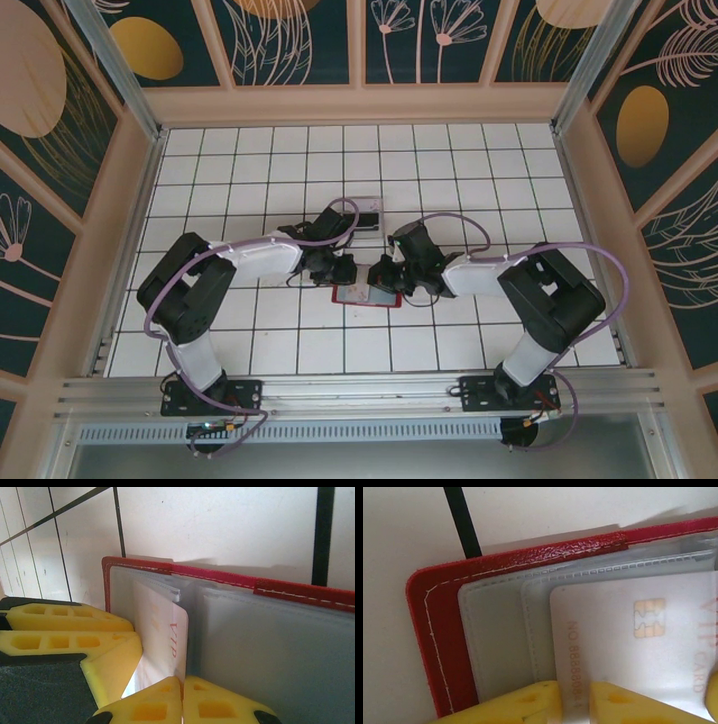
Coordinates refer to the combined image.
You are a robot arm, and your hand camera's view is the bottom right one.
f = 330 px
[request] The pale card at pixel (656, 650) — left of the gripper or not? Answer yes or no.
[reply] No
